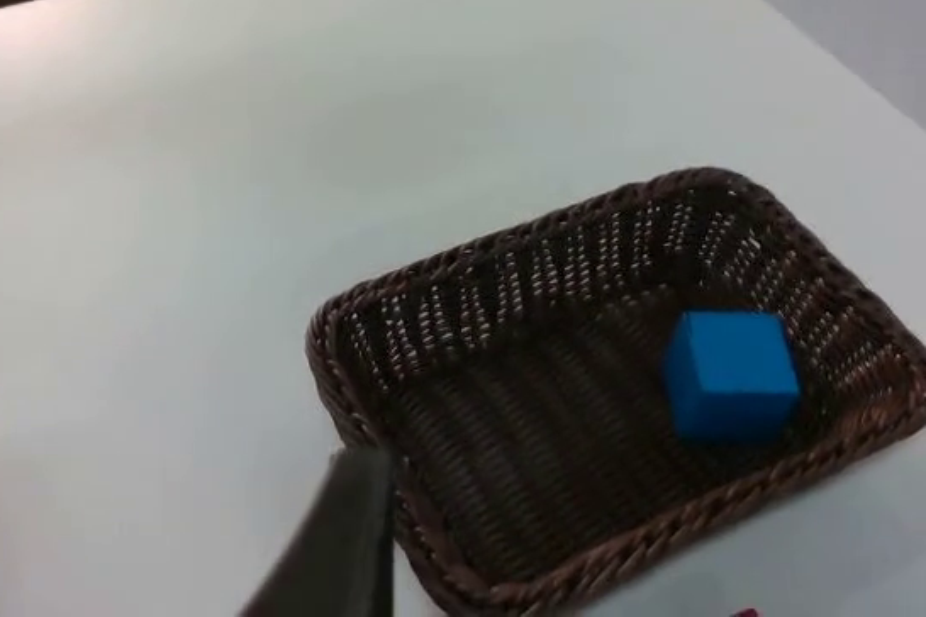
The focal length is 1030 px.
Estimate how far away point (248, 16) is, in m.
0.82
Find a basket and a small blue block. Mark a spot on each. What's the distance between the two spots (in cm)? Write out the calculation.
Basket: at (497, 361), depth ≈ 59.8 cm
Small blue block: at (731, 380), depth ≈ 52.8 cm
Gap in the image plane ≈ 11.0 cm
Depth gap = 59.8 − 52.8 = 7.0 cm
Distance = √(gap in the image plane² + depth gap²) = √(11.0² + 7.0²) = 13.0 cm
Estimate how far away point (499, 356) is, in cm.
60.0
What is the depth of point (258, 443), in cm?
56.5
